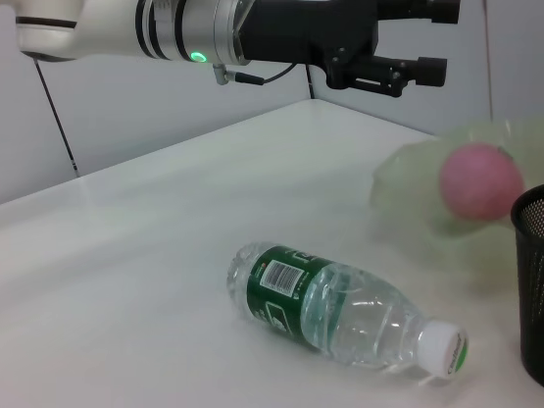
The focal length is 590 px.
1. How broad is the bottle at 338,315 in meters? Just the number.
0.065
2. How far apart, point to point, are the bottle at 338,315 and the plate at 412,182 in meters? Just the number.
0.216
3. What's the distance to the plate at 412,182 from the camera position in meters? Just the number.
0.565
